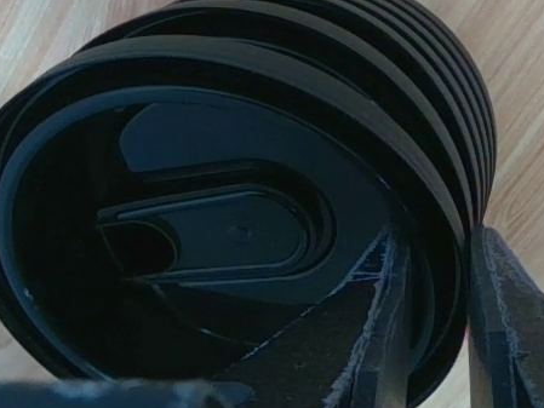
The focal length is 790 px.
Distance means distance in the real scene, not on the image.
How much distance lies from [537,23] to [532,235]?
0.061m

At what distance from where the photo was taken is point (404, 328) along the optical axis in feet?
0.372

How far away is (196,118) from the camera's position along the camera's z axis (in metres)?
0.160

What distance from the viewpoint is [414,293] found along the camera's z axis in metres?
0.142

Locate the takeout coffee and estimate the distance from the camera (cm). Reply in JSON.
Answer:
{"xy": [205, 197], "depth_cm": 16.6}

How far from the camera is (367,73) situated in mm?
145

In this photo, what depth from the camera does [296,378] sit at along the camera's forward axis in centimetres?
8.1

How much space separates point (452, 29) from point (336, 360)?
14.8 cm

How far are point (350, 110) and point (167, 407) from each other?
10.2 centimetres

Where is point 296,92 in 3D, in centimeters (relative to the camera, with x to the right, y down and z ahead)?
(0.4, -1.9, 13.3)

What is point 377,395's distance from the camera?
7.9 centimetres

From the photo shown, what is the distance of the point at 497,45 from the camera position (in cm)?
20.8

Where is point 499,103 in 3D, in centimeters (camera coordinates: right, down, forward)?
(6.4, -2.8, 21.2)

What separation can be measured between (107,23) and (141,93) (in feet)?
0.377

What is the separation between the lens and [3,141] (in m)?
0.156
